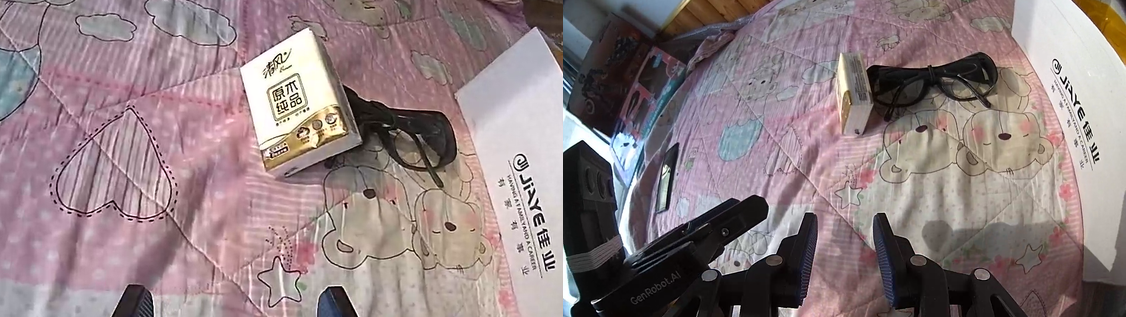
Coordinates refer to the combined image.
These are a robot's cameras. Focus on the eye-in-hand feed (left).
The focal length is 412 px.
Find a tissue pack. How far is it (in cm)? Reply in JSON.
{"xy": [296, 103], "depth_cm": 22.2}
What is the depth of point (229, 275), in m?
0.202
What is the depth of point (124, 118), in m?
0.218
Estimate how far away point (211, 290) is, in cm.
19.5
